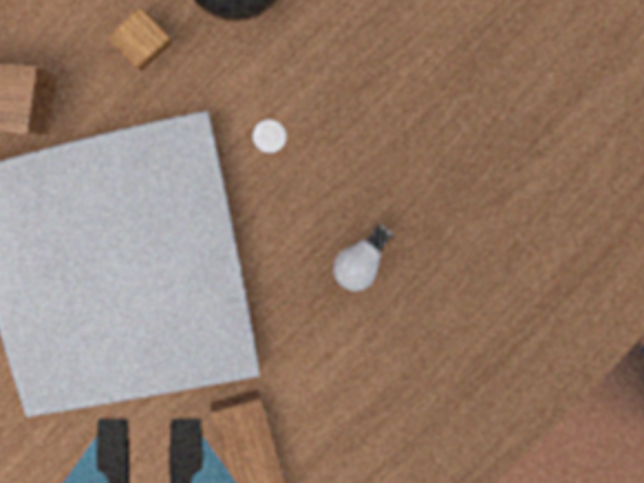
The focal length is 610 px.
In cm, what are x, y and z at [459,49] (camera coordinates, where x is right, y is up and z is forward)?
(11.2, 14.9, 45.7)

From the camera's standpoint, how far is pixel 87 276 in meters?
0.404

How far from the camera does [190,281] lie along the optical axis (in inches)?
16.49

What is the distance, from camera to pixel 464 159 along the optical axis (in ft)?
1.544

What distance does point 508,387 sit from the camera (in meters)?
0.512

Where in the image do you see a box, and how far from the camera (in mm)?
[113,265], 406 mm

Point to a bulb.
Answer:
(362, 261)

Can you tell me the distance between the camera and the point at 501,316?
0.499m

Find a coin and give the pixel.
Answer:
(270, 135)

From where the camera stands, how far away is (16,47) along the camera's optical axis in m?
0.392

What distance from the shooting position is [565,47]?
473 mm

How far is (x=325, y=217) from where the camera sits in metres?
0.457

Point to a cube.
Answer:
(140, 38)

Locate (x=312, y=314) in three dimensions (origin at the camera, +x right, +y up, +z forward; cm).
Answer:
(-0.7, -5.6, 46.7)
